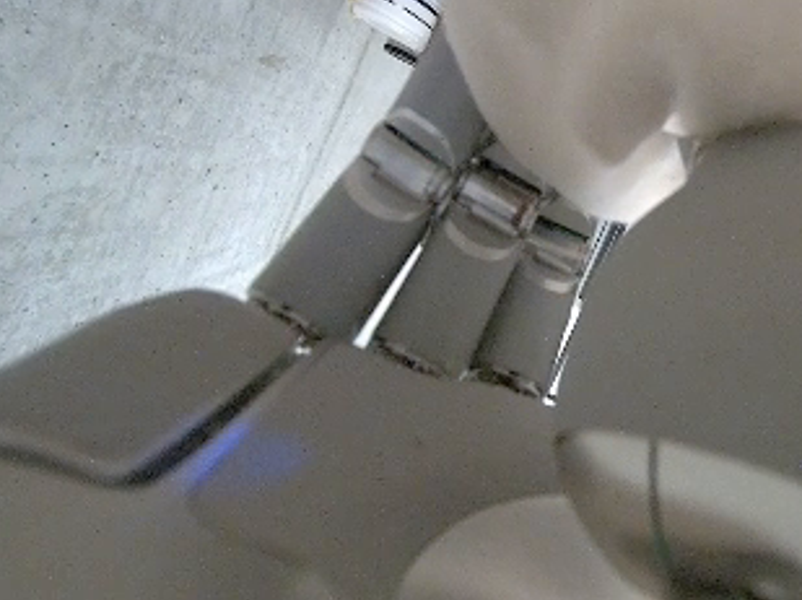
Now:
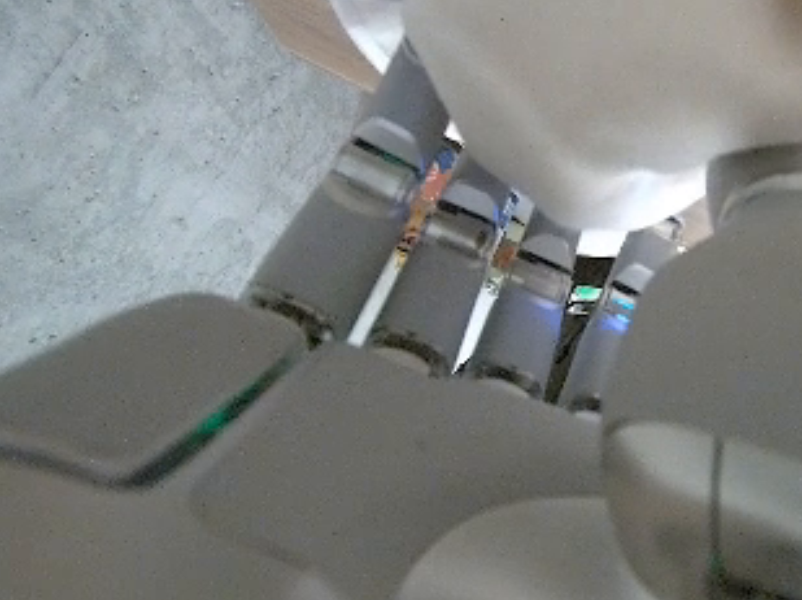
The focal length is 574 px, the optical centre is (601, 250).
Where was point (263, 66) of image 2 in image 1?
out of view
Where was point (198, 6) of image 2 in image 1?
out of view
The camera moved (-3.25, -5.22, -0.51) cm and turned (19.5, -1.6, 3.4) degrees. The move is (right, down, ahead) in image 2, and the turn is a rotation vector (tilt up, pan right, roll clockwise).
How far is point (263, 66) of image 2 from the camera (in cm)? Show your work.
Match in image 1: out of view, so can't triangulate
Depth ≈ 58.3 cm
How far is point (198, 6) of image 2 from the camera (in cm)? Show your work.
Match in image 1: out of view, so can't triangulate
Depth ≈ 47.5 cm
